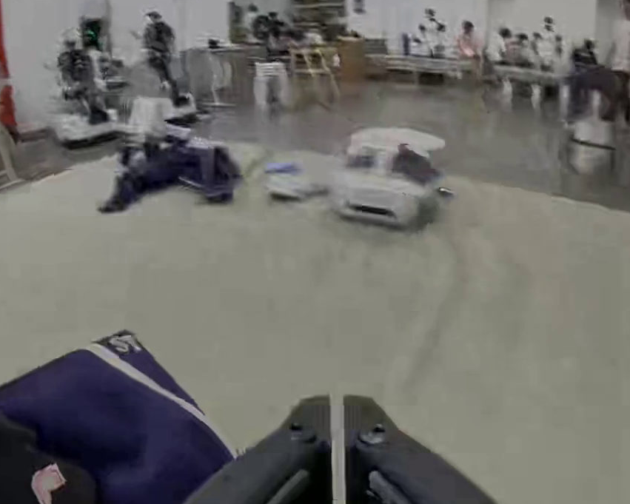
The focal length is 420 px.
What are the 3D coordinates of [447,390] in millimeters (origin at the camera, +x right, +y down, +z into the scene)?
(126, 136, 383)

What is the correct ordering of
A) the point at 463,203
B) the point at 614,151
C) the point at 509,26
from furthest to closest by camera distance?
the point at 509,26 > the point at 614,151 > the point at 463,203

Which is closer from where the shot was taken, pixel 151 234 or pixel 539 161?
pixel 151 234

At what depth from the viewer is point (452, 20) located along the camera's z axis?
5952 mm

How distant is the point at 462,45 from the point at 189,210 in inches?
263.40

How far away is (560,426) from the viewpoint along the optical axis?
32.6cm

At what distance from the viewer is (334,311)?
502mm

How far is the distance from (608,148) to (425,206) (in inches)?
99.38

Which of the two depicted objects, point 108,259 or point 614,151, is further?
point 614,151

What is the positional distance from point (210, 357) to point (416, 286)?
27.8 cm

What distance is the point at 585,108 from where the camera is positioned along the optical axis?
236.7cm

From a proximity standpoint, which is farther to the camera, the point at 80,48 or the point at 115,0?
the point at 115,0

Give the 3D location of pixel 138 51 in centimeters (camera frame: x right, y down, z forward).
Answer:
(-189.6, -206.9, 385.8)

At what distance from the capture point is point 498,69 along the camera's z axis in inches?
230.18

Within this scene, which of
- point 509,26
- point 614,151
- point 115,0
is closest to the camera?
point 614,151

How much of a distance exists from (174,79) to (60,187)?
3360 mm

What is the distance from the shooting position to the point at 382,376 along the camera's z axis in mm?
407

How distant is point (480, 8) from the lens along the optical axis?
5.674 m

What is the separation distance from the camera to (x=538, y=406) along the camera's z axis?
0.350 m

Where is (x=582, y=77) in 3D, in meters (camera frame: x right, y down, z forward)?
(1.768, -1.133, 2.249)

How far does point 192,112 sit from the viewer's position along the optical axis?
12.990 ft

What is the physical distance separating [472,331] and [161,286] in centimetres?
40.4

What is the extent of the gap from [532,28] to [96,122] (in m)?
6.202
